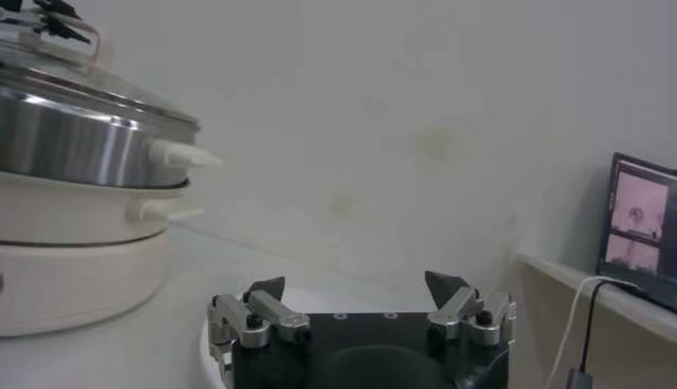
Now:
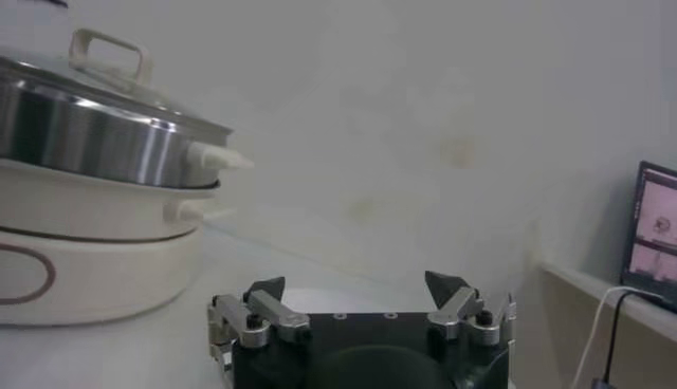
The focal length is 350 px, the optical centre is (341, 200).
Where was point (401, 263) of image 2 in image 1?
[382, 260]
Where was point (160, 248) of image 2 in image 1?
[125, 251]
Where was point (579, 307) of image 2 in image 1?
[556, 297]
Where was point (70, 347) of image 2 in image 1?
[25, 358]
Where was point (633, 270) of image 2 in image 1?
[608, 260]
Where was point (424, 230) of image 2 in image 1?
[405, 226]
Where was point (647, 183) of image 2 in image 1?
[621, 174]
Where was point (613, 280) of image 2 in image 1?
[589, 270]
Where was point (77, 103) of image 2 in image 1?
[26, 100]
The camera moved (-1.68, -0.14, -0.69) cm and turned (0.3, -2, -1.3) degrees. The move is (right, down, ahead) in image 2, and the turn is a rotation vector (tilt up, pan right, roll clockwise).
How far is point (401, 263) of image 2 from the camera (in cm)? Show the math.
In image 1: (382, 260)
Lens distortion: small
With the camera's turn undone = (382, 260) rotated by (-0.3, 2, 1.3) degrees = (393, 263)
Parallax in x = 393 - 401 = -8 px, too small to triangulate
Depth ~ 76.5 cm
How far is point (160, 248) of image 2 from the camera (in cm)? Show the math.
In image 1: (125, 251)
Lens distortion: small
With the camera's turn undone = (125, 251) rotated by (-0.3, 2, 1.3) degrees = (140, 247)
Parallax in x = 140 - 160 = -20 px
Pixels from centre = 140 - 341 = -201 px
Depth = (focal length * move right - pixels from centre * move ahead) / parallax = (350 * (-1.68) - (-201) * (-0.69)) / (-20) = (-588 - 138.69) / (-20) = -726.69 / (-20) = 36.3 cm
